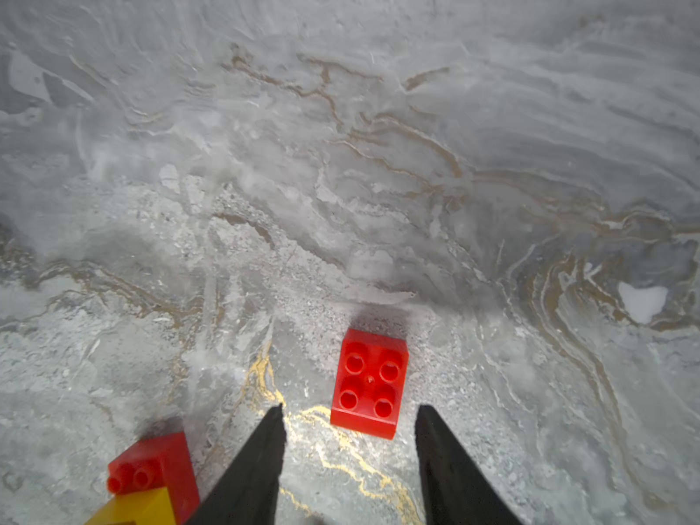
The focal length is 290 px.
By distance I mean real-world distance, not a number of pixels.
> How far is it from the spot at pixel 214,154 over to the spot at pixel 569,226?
19 cm
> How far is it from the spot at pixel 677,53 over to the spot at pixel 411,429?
22 cm
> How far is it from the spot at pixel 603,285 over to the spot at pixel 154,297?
24 cm
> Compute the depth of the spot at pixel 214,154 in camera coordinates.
17 cm
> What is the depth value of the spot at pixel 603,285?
14 cm
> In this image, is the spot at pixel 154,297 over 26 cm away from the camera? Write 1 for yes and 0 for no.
0
